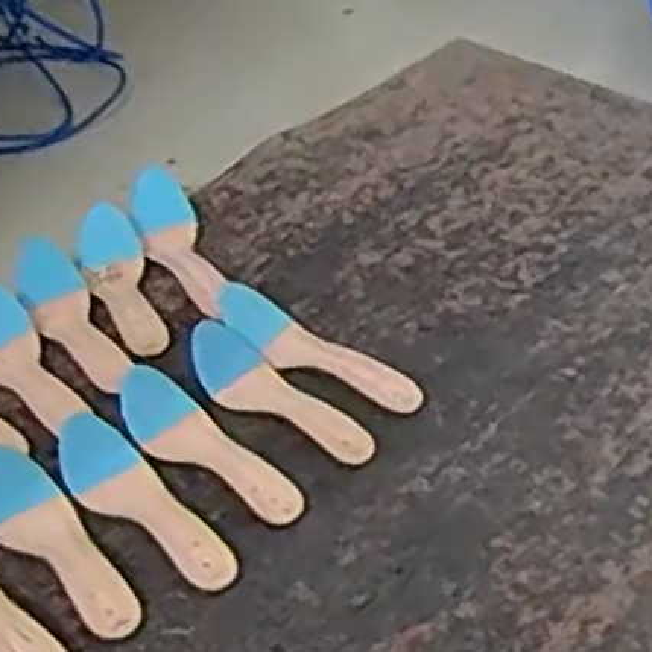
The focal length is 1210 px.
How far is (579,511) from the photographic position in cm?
116.9

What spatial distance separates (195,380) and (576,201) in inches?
25.14

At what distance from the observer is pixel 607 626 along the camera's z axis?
1057mm

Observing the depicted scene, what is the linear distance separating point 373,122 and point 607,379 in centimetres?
62.7

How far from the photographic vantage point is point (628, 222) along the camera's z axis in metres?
1.580

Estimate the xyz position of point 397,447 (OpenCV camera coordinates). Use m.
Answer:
(0.073, 0.124, 1.227)

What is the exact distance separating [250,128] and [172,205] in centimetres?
33.1

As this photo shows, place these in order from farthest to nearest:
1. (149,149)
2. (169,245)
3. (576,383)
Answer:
(149,149) > (169,245) > (576,383)

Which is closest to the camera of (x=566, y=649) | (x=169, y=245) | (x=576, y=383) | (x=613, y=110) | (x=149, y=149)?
(x=566, y=649)

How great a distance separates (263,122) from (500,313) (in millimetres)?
568

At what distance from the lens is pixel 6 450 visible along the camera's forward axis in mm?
1115

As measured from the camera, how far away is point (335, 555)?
1.116 metres

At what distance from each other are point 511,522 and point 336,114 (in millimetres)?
817

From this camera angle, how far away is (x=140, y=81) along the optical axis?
1.809 meters

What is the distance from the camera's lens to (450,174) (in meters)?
1.694

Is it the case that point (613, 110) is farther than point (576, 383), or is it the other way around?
point (613, 110)

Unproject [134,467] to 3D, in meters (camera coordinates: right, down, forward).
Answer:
(-0.182, 0.135, 1.140)

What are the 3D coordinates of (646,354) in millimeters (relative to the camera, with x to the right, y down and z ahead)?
(357, 33, 1366)

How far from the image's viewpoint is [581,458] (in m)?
1.227

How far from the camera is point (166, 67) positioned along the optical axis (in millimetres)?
1876

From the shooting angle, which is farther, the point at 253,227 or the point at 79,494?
the point at 253,227

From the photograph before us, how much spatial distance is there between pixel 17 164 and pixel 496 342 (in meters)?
0.710

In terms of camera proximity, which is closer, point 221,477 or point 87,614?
point 87,614
